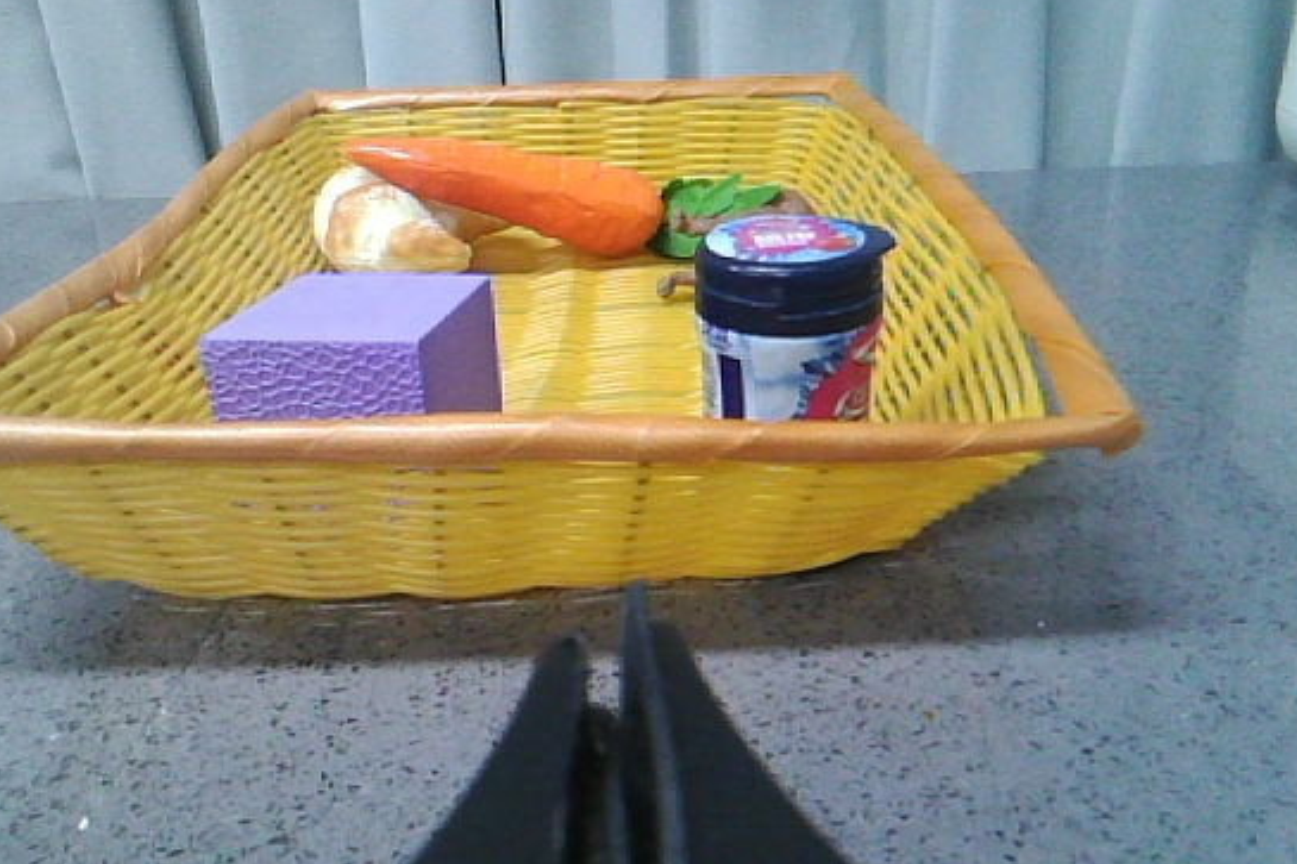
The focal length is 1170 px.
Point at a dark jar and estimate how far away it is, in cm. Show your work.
Location: (791, 317)
Edges: (696, 307), (881, 330)
Apparent span = √((881 − 696)² + (330 − 307)²) = 186 px
Actual span ≈ 4.6 cm
Distance from the camera = focal length × actual span ÷ apparent span = 1170 × 4.6 ÷ 186 = 28.9 cm
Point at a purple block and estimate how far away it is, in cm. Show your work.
Location: (351, 351)
Edges: (200, 349), (495, 340)
Apparent span = √((495 − 200)² + (349 − 340)²) = 295 px
Actual span ≈ 8.0 cm
Distance from the camera = focal length × actual span ÷ apparent span = 1170 × 8.0 ÷ 295 = 31.7 cm
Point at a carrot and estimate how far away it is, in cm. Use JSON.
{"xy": [517, 198], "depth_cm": 50.9}
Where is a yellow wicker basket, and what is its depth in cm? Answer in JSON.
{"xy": [508, 486], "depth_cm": 25.9}
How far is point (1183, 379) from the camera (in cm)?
42.2
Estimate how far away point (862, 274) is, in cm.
28.2
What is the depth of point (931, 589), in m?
0.30
